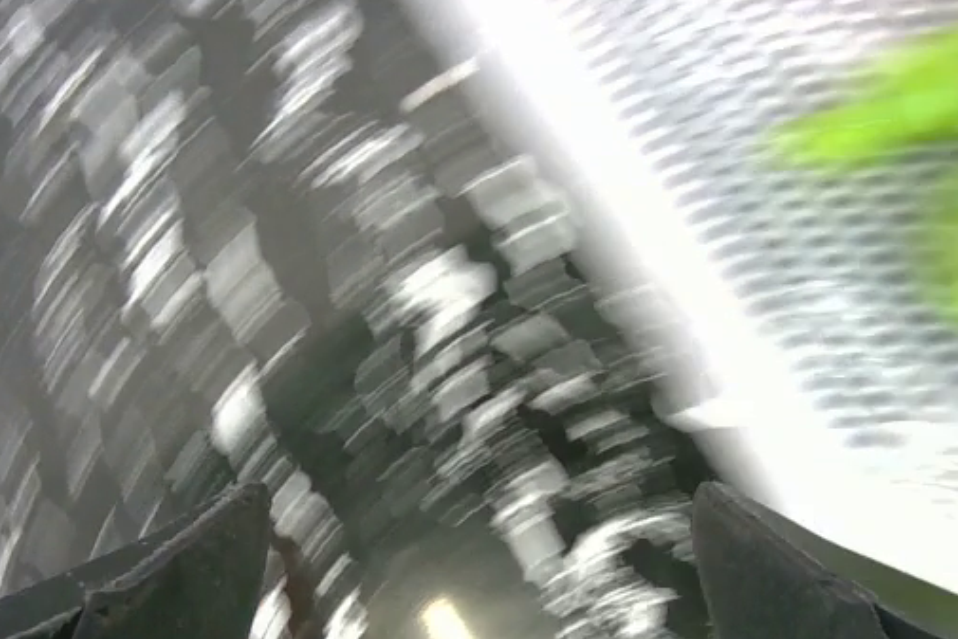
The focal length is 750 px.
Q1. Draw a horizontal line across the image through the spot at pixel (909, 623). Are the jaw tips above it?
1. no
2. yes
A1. 2

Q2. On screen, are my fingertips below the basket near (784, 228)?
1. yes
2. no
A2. 1

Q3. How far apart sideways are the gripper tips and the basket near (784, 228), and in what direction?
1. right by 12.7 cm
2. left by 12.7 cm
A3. 1

